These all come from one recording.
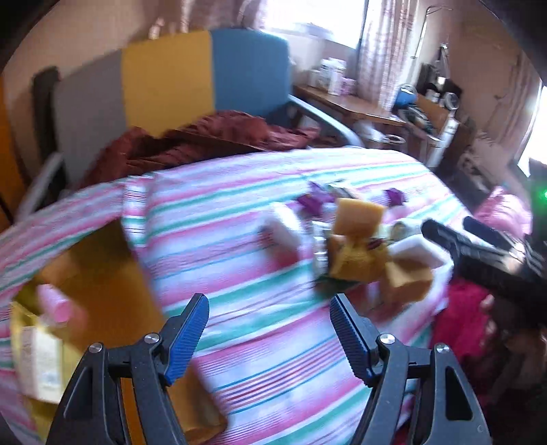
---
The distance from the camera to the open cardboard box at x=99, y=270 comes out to 23.4 cm.
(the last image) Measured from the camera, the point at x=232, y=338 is 21.1 cm away.
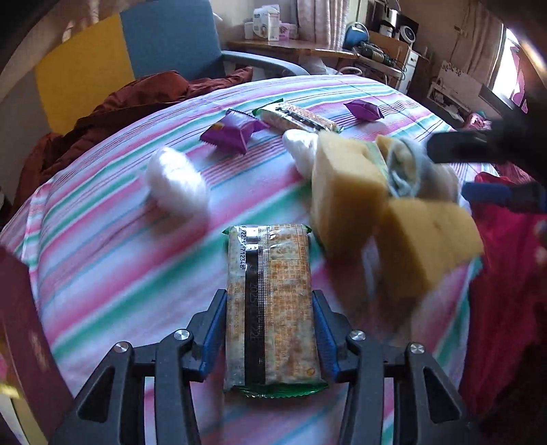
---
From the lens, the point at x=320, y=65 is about 73.8 cm away.
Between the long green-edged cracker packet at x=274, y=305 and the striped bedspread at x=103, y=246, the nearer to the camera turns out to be the long green-edged cracker packet.
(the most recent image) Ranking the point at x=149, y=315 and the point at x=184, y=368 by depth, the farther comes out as the point at x=149, y=315.
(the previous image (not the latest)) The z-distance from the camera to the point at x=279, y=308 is 24.1 cm.
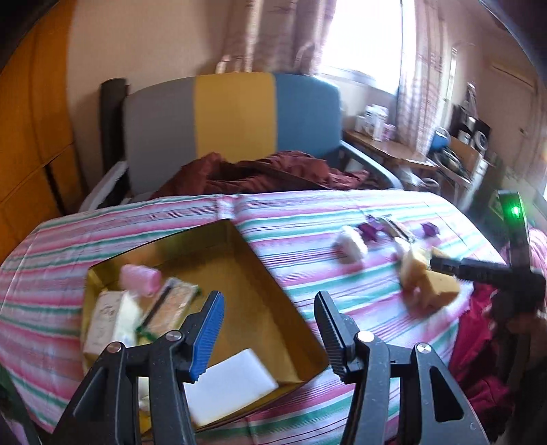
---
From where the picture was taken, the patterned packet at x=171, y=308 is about 25.7 cm away.
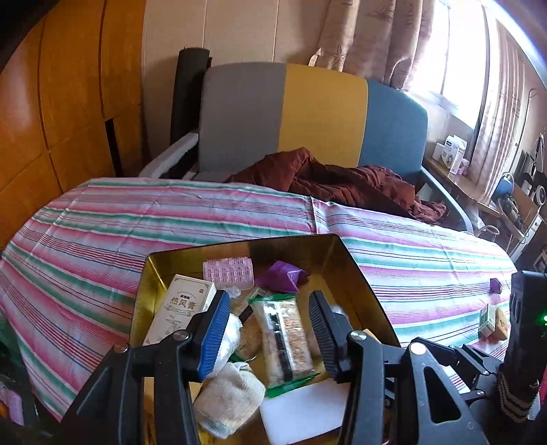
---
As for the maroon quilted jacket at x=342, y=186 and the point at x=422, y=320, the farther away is the maroon quilted jacket at x=342, y=186.
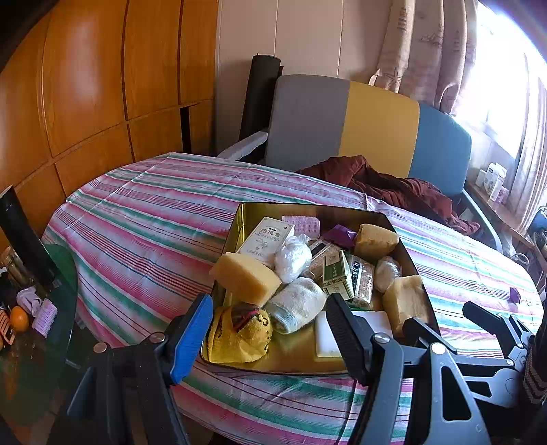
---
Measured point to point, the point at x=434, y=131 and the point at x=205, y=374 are 125.5 cm apart.
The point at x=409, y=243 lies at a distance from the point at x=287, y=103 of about 91.0 cm.
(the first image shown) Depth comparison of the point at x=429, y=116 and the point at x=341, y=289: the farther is the point at x=429, y=116.
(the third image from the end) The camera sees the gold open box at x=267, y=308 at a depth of 29.0 cm.
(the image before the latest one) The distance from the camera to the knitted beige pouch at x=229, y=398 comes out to 13.8 cm.
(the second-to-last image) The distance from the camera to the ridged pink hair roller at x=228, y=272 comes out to 26.5 cm.
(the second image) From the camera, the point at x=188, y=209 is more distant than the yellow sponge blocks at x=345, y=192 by 4.5 cm.
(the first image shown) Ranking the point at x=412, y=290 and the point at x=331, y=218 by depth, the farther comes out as the point at x=331, y=218.
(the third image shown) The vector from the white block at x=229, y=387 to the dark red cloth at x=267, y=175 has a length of 56.8 cm.
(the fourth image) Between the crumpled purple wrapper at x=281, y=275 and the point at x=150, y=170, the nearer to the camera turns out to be the crumpled purple wrapper at x=281, y=275.
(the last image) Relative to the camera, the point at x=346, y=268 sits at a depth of 26.4 cm.
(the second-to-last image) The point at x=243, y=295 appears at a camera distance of 25.9 cm.
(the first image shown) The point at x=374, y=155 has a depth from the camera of 55.2 cm.
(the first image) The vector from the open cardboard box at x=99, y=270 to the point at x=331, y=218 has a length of 38.6 cm.
